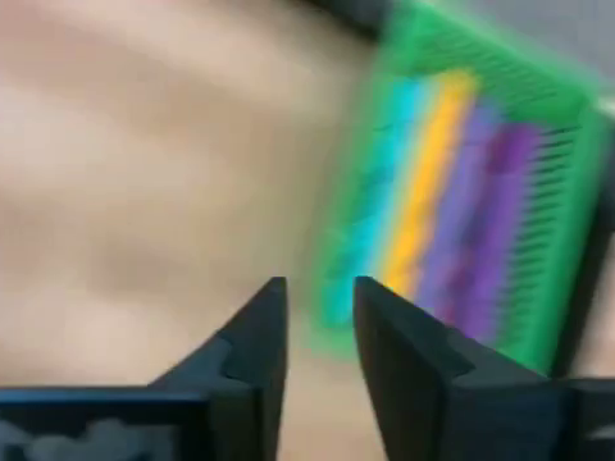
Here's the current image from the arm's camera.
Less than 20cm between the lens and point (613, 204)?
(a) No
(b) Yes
a
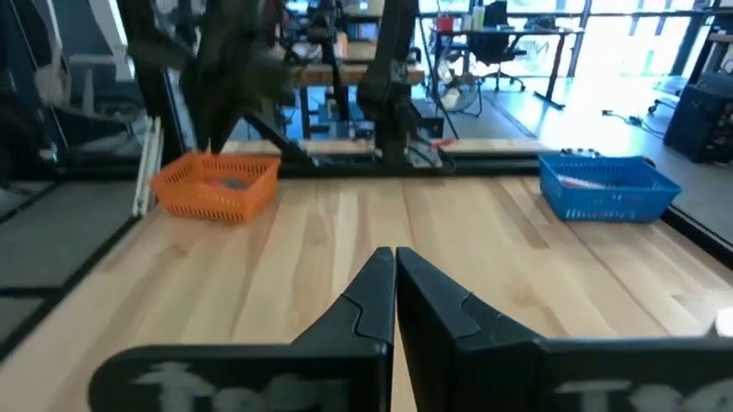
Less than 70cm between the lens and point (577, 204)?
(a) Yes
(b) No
a
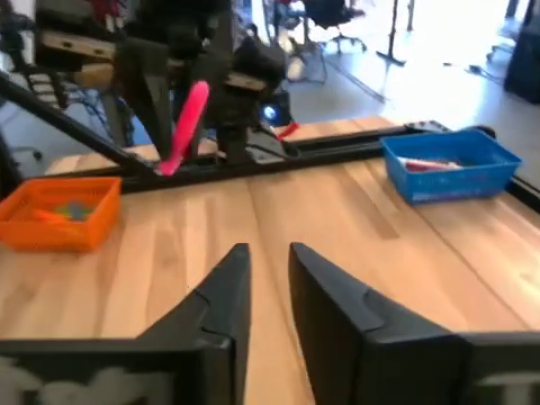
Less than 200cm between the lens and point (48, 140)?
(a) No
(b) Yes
a
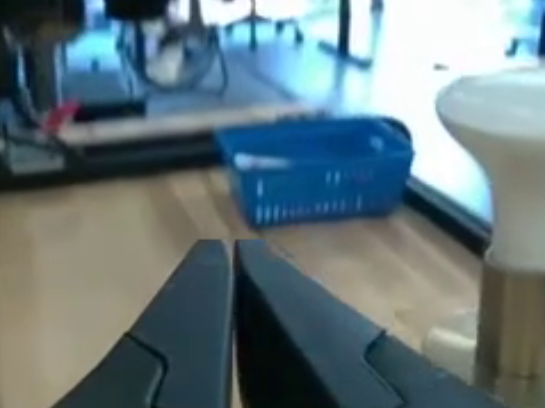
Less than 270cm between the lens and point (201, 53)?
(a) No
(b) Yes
a
